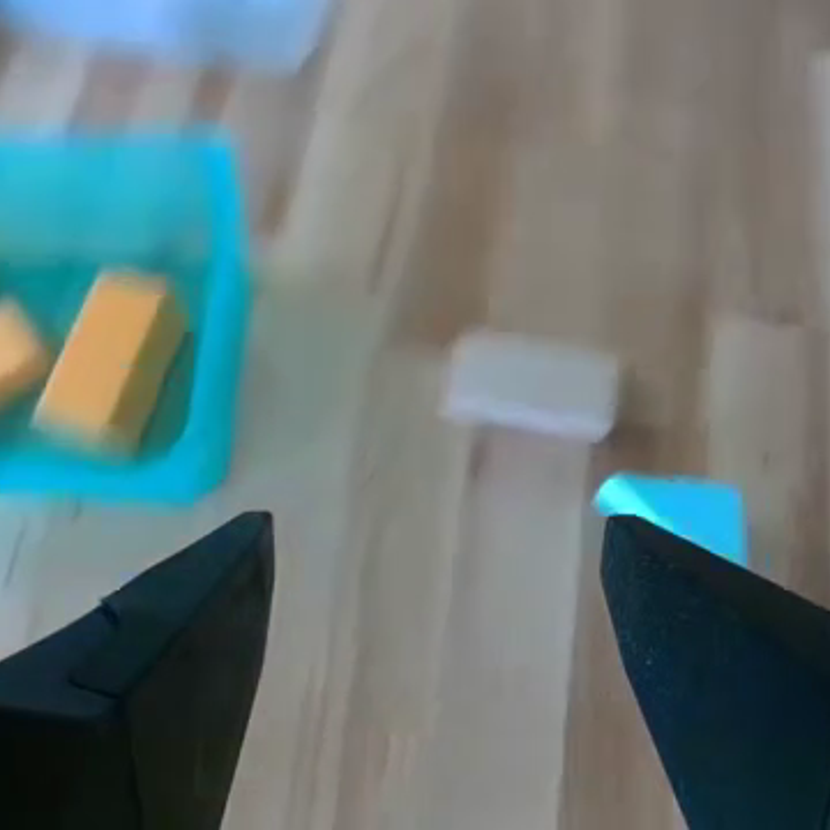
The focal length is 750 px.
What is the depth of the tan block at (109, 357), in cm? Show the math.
Actual size ≈ 3.7 cm
Endpoints: (67, 337), (161, 381)
Apparent size = √((161 − 67)² + (381 − 337)²) = 104 px
Distance from the camera = focal length × actual size ÷ apparent size = 750 × 3.7 ÷ 104 = 26.7 cm
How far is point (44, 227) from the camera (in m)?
0.316
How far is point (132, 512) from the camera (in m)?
0.282
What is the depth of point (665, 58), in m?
0.343
